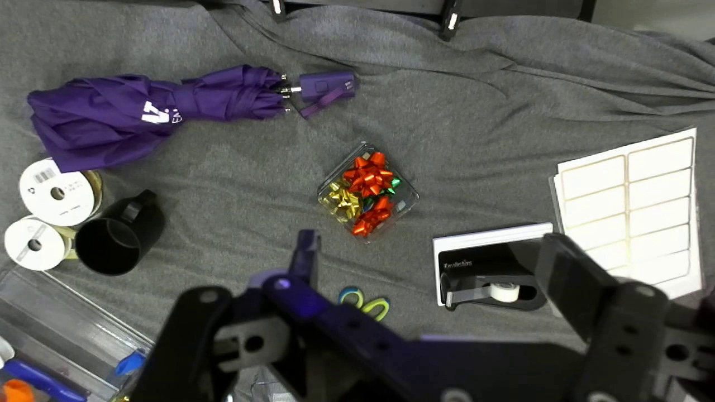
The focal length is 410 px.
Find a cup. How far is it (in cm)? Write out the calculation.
Position in the image: (115, 239)
Endpoints: (105, 210), (140, 259)
Size in pixels = sqrt((140 - 105)**2 + (259 - 210)**2) = 60 px
Physical size ~ 8.2 cm
Distance = focal length * physical size / size in pixels = 410 * 8.2 / 60 = 56.0 cm
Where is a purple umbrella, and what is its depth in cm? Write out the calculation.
Position in the image: (105, 119)
Endpoints: (36, 130), (282, 99)
Size in pixels = sqrt((282 - 36)**2 + (130 - 99)**2) = 248 px
Physical size ~ 30.3 cm
Distance = focal length * physical size / size in pixels = 410 * 30.3 / 248 = 50.1 cm
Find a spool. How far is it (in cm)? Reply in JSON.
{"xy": [38, 242], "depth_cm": 61.2}
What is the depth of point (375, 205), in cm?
53.5
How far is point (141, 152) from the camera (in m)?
0.53
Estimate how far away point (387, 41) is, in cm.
56.0
